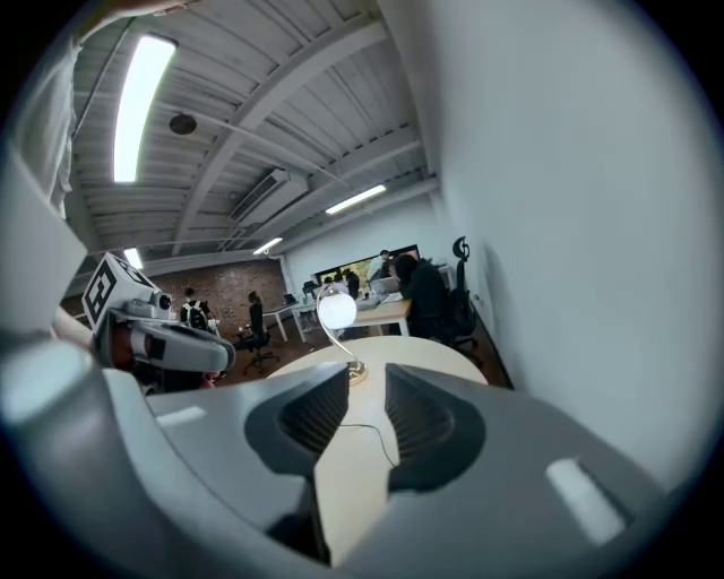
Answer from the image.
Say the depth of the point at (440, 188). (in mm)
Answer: Approximately 2916 millimetres.
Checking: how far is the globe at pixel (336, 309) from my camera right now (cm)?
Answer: The camera is 54.9 centimetres from the globe at pixel (336, 309).
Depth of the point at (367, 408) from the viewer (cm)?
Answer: Roughly 46.5 centimetres.
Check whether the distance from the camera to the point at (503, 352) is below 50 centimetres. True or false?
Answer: False
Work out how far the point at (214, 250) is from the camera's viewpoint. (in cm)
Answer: It's about 396.0 centimetres away.
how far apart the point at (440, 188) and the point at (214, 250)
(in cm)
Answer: Straight line: 597.5 centimetres.
